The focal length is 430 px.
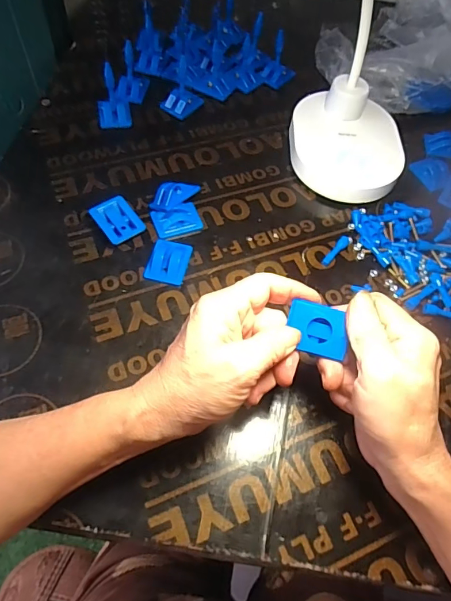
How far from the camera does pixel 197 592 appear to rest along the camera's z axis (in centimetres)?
45.5

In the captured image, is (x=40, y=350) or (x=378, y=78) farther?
(x=378, y=78)

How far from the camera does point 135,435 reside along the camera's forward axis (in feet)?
0.827

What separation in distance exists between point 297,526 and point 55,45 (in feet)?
2.397

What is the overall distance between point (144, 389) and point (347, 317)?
140 millimetres

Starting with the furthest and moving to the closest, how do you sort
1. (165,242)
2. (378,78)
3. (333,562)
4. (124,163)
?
(378,78), (124,163), (165,242), (333,562)

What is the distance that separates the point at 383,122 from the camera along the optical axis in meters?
0.476

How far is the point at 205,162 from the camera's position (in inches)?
18.14

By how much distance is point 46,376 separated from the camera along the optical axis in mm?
330

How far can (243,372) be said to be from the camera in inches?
9.75

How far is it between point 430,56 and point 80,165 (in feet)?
1.355

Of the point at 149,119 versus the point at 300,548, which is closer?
the point at 300,548

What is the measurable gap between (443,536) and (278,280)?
181mm

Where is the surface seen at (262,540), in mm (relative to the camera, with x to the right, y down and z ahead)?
(24, 160, 285)

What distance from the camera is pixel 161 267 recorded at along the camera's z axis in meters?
0.379

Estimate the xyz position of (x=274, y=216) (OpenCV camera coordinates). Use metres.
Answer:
(0.050, -0.085, 0.431)

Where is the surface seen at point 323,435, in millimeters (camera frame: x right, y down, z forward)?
(74, 102, 323)

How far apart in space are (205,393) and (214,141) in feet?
1.081

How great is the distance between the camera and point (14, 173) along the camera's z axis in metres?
0.434

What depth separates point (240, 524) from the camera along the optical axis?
0.289m

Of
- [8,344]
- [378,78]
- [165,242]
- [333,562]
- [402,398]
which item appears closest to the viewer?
[402,398]

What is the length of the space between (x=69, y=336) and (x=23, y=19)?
554 millimetres

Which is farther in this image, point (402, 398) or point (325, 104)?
point (325, 104)
